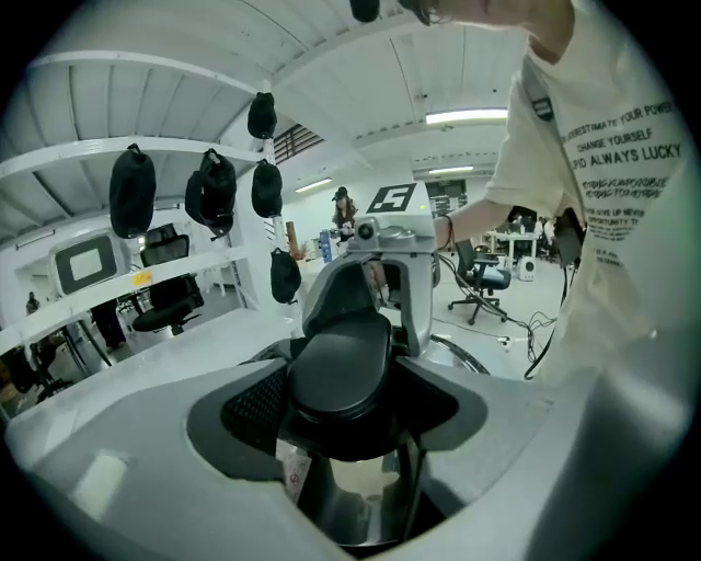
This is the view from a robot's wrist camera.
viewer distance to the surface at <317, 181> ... 404 cm.
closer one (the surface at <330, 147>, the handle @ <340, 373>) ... The handle @ <340, 373>.
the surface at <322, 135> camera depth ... 211 cm.
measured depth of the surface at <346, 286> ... 17 cm.
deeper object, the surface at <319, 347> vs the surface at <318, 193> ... The surface at <318, 193>.
